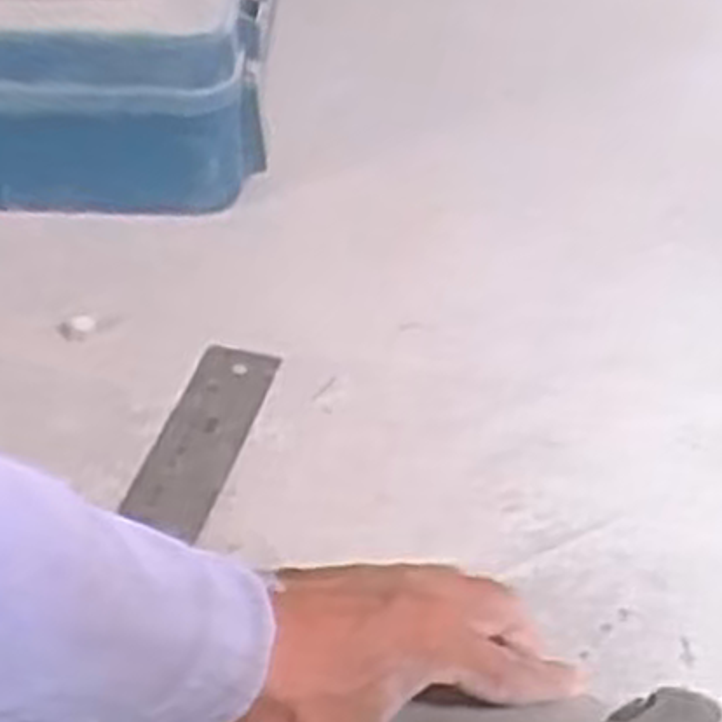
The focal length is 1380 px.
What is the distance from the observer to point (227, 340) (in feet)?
2.533

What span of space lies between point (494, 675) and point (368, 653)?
0.177 ft

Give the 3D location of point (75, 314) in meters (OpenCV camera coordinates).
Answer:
(-0.159, -0.024, 0.798)

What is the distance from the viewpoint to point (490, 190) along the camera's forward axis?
2.914ft

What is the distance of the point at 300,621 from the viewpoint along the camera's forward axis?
46.2cm

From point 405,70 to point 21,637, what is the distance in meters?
0.714

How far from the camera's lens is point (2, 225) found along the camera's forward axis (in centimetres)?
86.6

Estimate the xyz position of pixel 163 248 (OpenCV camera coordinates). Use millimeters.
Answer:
(-117, -65, 849)

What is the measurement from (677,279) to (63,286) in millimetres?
358

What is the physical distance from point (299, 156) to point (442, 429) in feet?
0.958

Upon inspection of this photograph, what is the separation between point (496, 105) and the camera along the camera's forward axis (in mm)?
972

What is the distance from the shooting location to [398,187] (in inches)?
35.20

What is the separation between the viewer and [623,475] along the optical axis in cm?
69.6

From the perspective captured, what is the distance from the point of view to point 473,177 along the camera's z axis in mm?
900

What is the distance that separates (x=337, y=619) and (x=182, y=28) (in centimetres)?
43.7

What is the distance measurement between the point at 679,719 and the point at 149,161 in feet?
1.777

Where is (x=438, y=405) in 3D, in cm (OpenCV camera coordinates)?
(4.2, 2.4, 73.9)

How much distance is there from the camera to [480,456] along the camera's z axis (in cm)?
70.9
